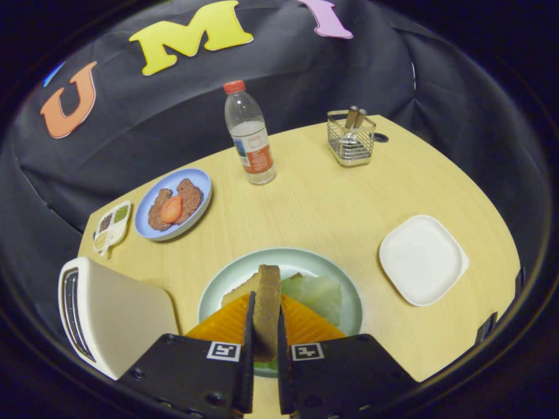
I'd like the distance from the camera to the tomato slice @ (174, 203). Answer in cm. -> Approx. 33.9 cm.
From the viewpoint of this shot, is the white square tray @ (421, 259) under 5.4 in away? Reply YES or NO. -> NO.
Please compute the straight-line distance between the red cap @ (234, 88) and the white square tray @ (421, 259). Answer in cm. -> Approx. 41.3 cm.
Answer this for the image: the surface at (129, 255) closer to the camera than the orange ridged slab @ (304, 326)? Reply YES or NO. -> NO.
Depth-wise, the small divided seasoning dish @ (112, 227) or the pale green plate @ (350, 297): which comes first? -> The pale green plate.
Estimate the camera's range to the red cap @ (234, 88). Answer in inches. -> Approx. 8.4 in.
